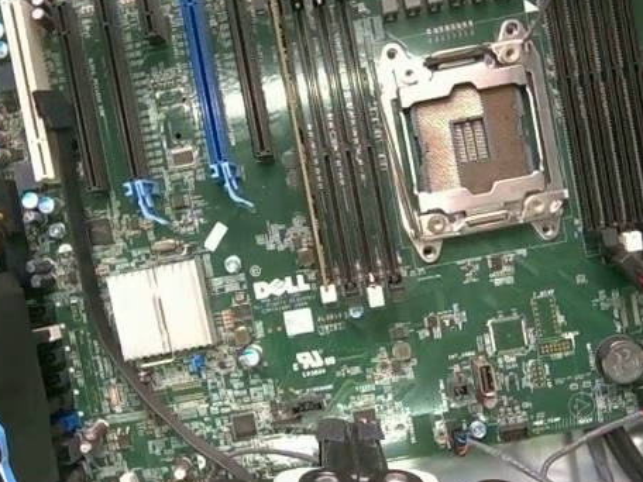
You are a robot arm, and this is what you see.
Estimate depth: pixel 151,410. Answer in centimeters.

26.9

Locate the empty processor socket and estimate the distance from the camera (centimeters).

473,138, 26.2 cm

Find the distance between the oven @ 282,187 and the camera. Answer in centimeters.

Not in frame

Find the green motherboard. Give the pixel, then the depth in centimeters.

289,207, 26.7 cm

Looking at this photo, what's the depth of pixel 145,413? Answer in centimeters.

27.0

